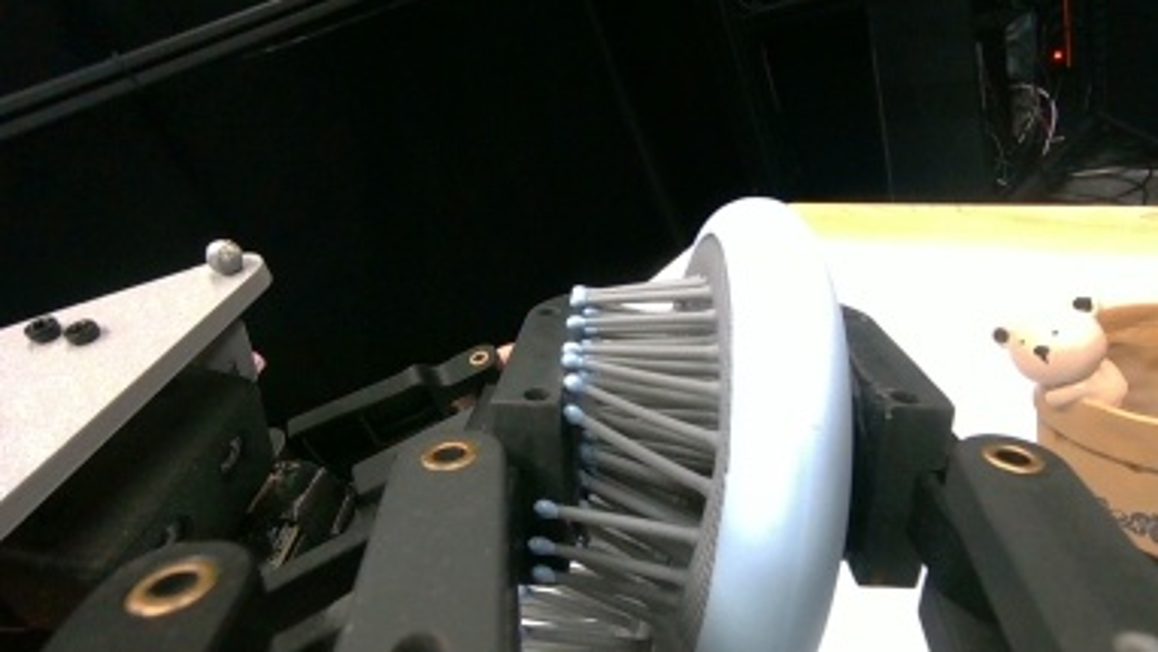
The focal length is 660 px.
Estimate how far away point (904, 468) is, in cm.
7.6
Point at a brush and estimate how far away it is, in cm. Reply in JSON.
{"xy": [683, 608], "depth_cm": 7.6}
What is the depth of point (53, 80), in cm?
82.7
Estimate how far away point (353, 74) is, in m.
1.031
